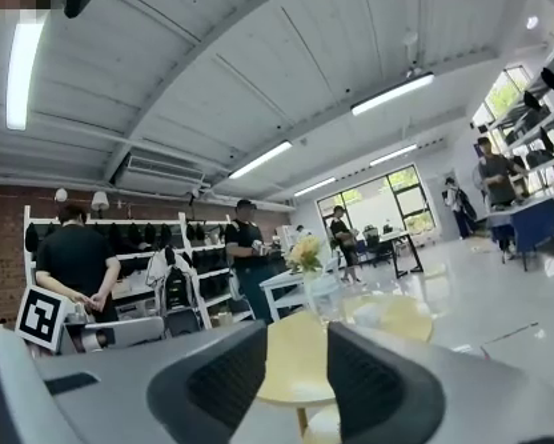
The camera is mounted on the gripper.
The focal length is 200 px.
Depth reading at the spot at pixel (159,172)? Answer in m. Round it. 2.7 m.
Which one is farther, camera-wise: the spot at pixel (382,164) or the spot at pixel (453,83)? The spot at pixel (382,164).
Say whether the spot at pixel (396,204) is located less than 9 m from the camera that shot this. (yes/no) Yes.
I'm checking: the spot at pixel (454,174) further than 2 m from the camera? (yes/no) Yes.
